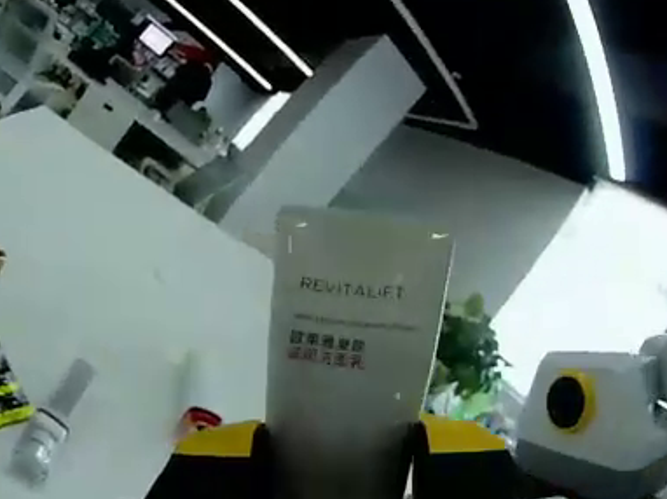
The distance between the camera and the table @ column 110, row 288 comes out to 42.5 cm.
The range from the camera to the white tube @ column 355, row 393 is 9.2 cm.
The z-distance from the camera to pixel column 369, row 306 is 9.5 cm.
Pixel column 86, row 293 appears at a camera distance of 37.3 cm.
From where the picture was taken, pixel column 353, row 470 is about 9.0 cm away.
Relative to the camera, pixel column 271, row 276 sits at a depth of 114.6 cm.
